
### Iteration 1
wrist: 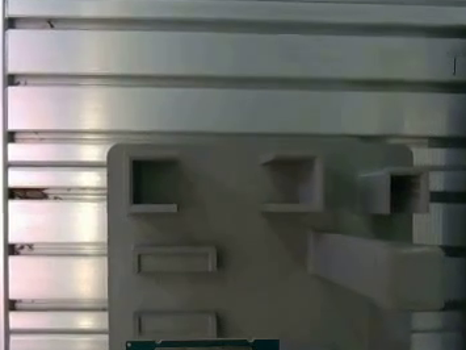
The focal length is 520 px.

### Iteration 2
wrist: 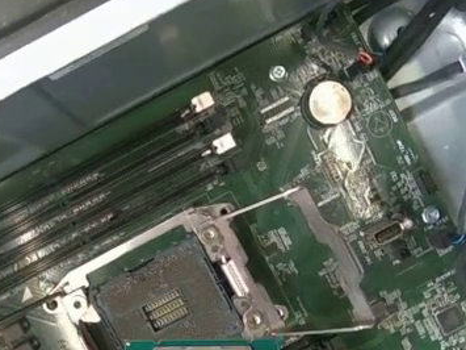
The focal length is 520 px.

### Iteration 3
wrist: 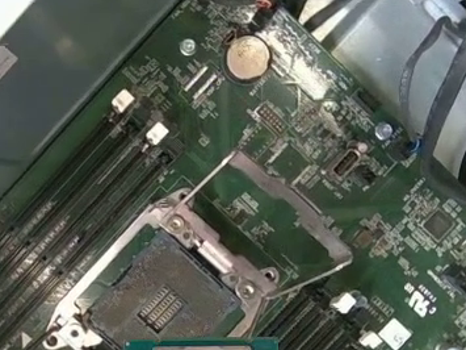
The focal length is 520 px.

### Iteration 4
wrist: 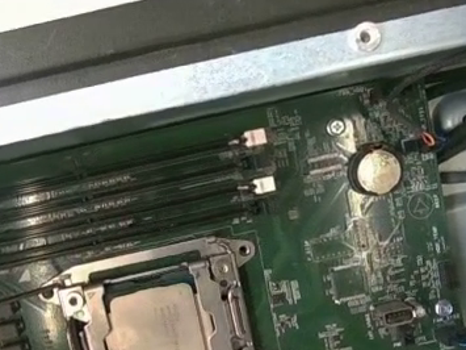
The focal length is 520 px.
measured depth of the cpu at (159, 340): 23.4 centimeters
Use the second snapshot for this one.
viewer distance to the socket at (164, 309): 24.5 centimeters
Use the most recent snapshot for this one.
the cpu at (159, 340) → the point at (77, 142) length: 9.9 centimeters
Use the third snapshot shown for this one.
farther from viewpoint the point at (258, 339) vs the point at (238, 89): the point at (238, 89)
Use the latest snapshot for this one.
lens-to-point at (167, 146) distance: 24.1 centimeters
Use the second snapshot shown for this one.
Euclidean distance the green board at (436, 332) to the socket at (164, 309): 13.7 centimeters
